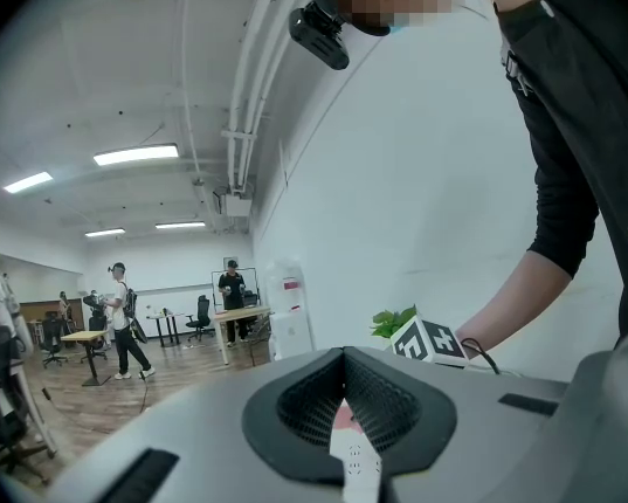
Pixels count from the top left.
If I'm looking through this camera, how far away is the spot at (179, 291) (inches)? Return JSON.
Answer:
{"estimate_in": 171}
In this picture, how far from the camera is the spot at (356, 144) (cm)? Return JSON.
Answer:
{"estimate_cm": 80}
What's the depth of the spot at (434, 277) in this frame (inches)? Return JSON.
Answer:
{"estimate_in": 19}
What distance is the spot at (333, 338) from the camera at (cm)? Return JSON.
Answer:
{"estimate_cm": 110}
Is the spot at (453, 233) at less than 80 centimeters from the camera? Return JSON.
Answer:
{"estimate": true}
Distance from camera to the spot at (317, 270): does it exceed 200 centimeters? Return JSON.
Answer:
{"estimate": false}
